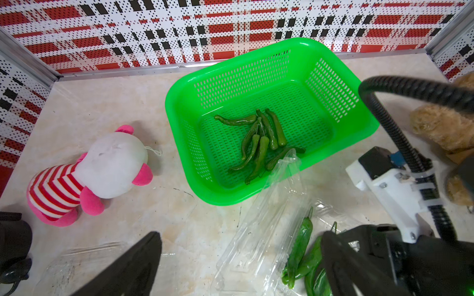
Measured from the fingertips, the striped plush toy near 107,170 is 31 centimeters away.
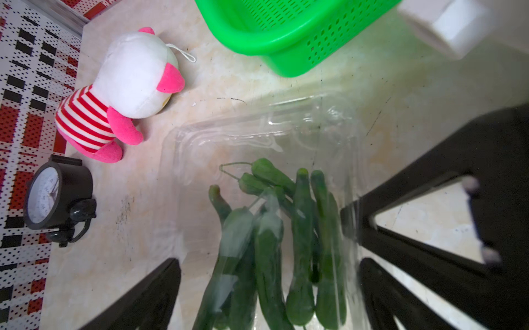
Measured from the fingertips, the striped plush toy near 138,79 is 26 centimeters away.
